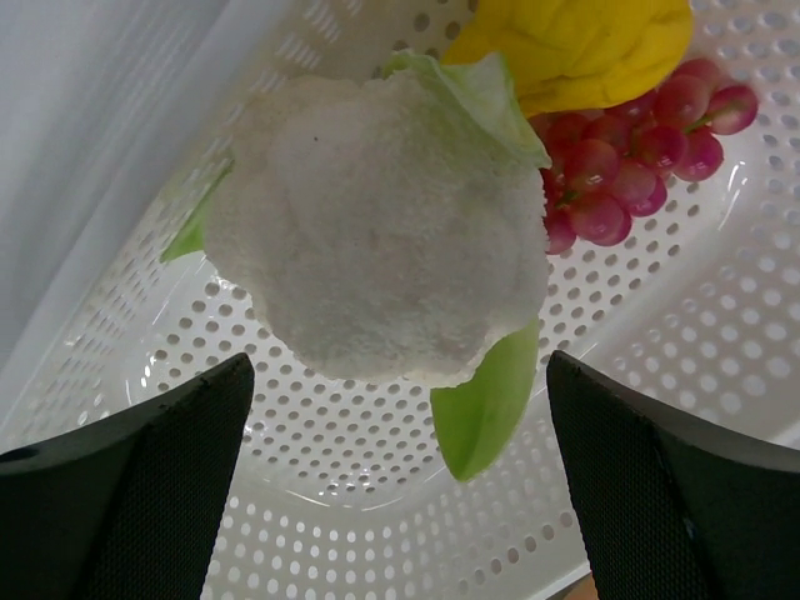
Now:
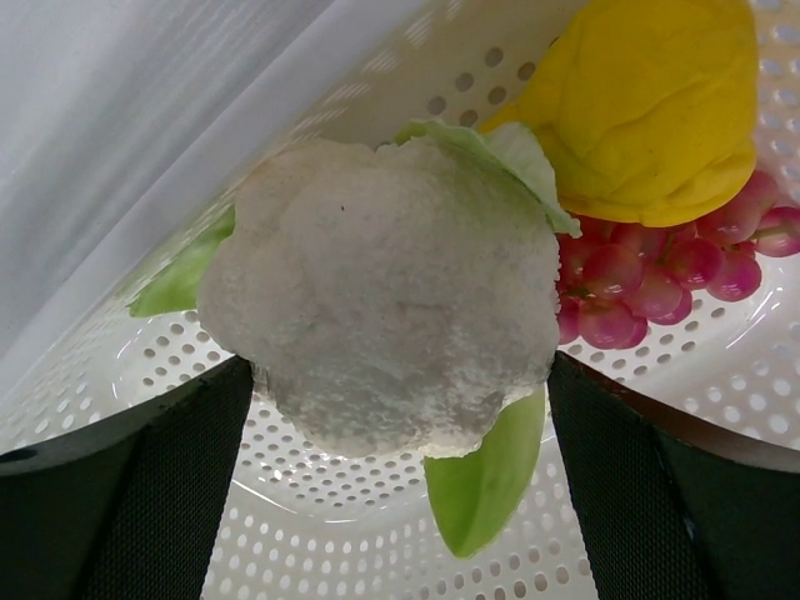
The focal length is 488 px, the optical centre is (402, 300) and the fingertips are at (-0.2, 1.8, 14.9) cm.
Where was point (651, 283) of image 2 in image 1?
[626, 171]
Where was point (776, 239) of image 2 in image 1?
[728, 116]
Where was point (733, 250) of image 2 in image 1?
[692, 133]
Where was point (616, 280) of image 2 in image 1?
[596, 170]
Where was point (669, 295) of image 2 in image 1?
[644, 179]
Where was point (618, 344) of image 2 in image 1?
[610, 233]
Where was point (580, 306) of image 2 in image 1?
[568, 211]
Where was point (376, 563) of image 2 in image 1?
[419, 540]
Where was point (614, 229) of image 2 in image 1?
[583, 129]
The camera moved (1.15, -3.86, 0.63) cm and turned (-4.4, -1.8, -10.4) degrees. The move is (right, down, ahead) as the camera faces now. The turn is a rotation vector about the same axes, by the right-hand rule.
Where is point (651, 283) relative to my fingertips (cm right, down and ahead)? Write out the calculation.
Same point in image 1: (626, 171)
Lens distortion: small
Without the rotation = (626, 171) rotated by (4.4, 1.8, 10.4) degrees = (674, 174)
Disparity in y = 174 - 283 = -109 px
Pixels from centre = 174 - 300 = -126 px
Depth = (focal length * move down - pixels from centre * move ahead) / disparity = (488 * (-3.86) - (-126) * 0.63) / (-109) = (-1883.68 - (-79.38)) / (-109) = -1804.3 / (-109) = 16.6 cm
Right of the camera = (x - centre x) * depth / focal length = (651 - 402) * 16.6 / 488 = 8.5 cm
Down from the camera = (y - centre y) * depth / focal length = (283 - 300) * 16.6 / 488 = -0.6 cm
Offset = (right, down, depth) - fingertips = (8.5, -0.6, 16.6) - (-0.2, 1.8, 14.9) = (8.7, -2.4, 1.7) cm
Between the fingers? no
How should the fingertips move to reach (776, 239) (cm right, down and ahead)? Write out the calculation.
Same point in image 1: (728, 116)
Lens distortion: small
Without the rotation = (728, 116) rotated by (4.4, 1.8, 10.4) degrees = (793, 135)
Disparity in y = 135 - 239 = -104 px
Pixels from centre = 135 - 300 = -165 px
Depth = (focal length * move down - pixels from centre * move ahead) / disparity = (488 * (-3.86) - (-165) * 0.63) / (-104) = (-1883.68 - (-103.95)) / (-104) = -1779.73 / (-104) = 17.1 cm
Right of the camera: about 13.3 cm
Down from the camera: about -2.2 cm
Offset = (right, down, depth) - fingertips = (13.3, -2.2, 17.1) - (-0.2, 1.8, 14.9) = (13.5, -4.0, 2.2) cm
Between the fingers? no
